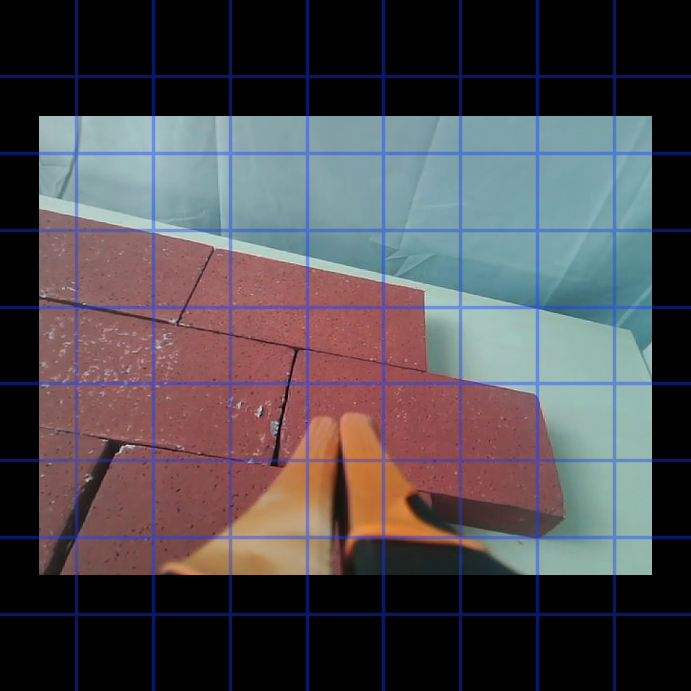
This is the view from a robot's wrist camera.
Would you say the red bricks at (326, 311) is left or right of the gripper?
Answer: Left
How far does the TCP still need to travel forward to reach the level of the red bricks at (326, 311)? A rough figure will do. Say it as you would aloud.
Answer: Three hundred fifty-six millimetres
